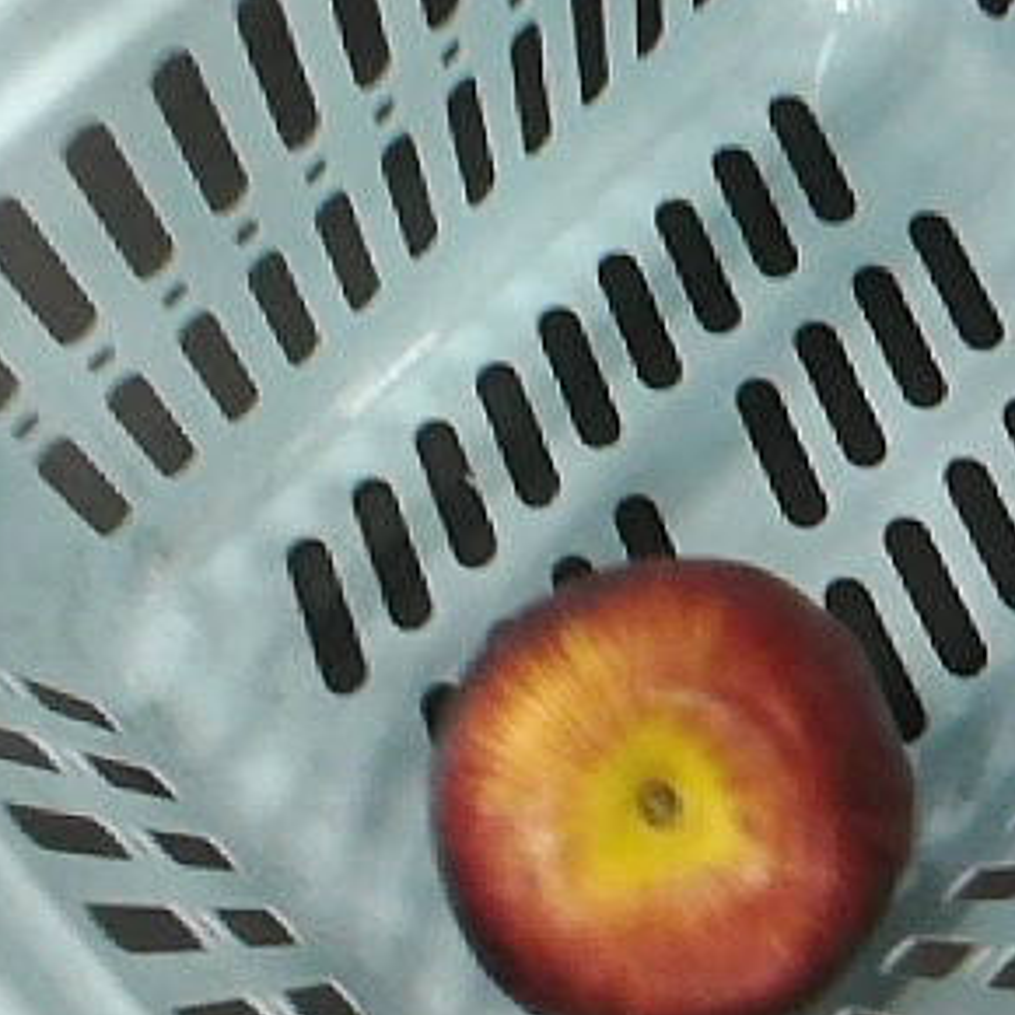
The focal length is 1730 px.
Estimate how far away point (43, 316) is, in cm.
28.6
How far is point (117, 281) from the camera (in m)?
0.275
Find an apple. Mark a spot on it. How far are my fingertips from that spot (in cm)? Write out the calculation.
Where the fingertips would meet: at (502, 762), depth ≈ 12.0 cm
Apple: at (670, 768), depth ≈ 27.7 cm
Ahead = object depth - fingertip depth = 27.7 - 12.0 = 15.7 cm
Right of the fingertips ≈ 2.7 cm
Down from the fingertips ≈ 4.0 cm
Straight-line distance = √(ahead² + right² + down²) = √(15.7² + 2.7² + 4.0²) = 16.4 cm
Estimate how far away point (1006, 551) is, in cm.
36.2
